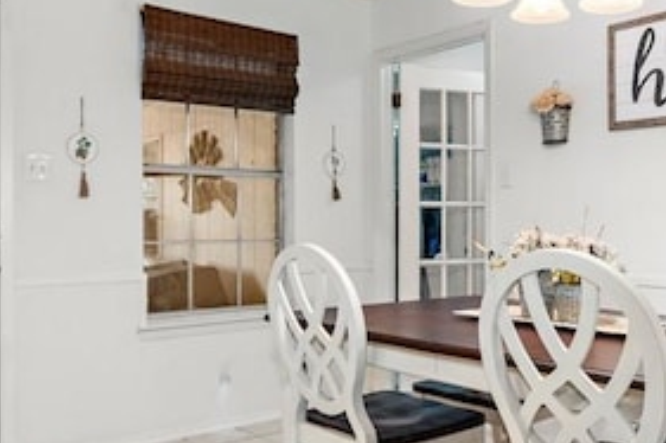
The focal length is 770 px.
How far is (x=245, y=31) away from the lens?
4.03 metres

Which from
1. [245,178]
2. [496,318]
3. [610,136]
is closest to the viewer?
[496,318]

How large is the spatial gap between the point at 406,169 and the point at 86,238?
1.84 metres

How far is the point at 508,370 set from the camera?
68.2 inches

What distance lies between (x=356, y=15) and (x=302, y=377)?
9.32 feet

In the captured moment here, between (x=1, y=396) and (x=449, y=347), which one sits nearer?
(x=449, y=347)

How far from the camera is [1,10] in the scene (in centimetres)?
332

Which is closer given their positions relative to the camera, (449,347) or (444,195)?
(449,347)

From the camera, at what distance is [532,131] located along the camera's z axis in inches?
143

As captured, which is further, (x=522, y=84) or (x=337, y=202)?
(x=337, y=202)

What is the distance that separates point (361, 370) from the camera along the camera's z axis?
2105 mm

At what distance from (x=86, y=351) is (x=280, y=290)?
159 centimetres

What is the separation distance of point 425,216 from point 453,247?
28cm

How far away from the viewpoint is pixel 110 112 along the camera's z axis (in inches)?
143

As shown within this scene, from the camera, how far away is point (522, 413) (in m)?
1.67

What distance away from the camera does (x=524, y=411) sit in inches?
65.8

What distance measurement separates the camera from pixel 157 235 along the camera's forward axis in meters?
3.92

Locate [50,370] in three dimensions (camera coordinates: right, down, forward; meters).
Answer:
(-1.25, 0.66, 3.47)

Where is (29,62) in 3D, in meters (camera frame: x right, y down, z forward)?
(-1.32, -0.69, 3.40)

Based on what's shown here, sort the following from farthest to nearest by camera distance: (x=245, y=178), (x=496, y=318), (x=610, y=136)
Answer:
(x=245, y=178) → (x=610, y=136) → (x=496, y=318)

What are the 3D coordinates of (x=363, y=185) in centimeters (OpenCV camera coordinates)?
(19, -21, 460)

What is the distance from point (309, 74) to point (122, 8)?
1.12 meters

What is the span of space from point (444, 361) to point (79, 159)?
2.21 meters
